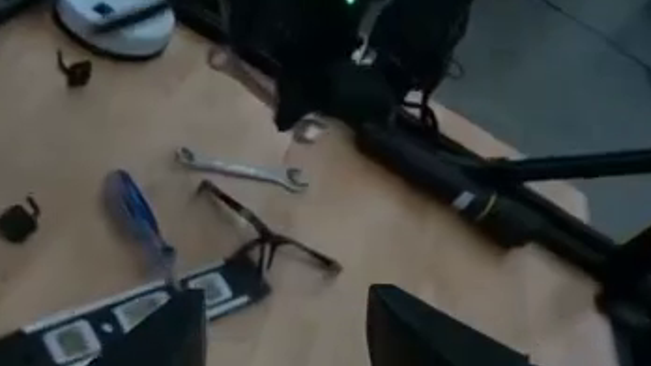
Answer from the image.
Along the camera's viewing axis, pixel [614, 163] is seventy centimetres out.
Pixel [524, 271] appears at a camera distance of seventy-three centimetres.
Between pixel [318, 172] and pixel [522, 253], the lens is nearest to pixel [318, 172].
The distance between the lens and pixel [53, 101] is fifty-one centimetres.
